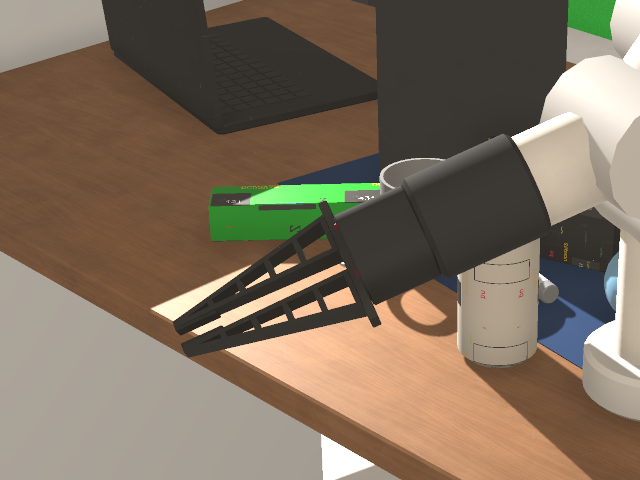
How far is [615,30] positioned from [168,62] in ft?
2.478

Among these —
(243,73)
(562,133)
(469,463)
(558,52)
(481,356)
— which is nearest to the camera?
(562,133)

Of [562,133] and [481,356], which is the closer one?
[562,133]

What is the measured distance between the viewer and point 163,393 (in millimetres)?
2201

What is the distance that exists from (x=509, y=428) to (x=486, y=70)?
1.421 ft

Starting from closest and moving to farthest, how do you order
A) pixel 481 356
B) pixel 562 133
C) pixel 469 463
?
pixel 562 133 → pixel 469 463 → pixel 481 356

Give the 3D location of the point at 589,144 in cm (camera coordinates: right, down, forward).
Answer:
(16.7, -5.9, 94.0)

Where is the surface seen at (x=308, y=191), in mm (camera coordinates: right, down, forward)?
(-11, -45, 1405)

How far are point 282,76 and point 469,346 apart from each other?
0.660 meters

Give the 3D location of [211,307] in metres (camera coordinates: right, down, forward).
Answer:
(-0.070, 0.043, 0.976)

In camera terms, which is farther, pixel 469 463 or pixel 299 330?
pixel 469 463

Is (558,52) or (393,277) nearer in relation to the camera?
(393,277)

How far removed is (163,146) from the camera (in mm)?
1616

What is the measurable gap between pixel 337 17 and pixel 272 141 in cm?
42.6

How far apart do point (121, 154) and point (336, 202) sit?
0.318 m

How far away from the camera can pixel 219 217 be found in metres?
1.390

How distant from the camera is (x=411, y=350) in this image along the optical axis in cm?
121.2

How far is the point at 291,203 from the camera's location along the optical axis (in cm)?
138.3

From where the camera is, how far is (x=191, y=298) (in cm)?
130.5

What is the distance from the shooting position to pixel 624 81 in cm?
94.7

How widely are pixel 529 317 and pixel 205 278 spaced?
1.031 feet

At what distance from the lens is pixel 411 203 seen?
3.117 feet

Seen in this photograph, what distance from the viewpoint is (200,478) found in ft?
7.576
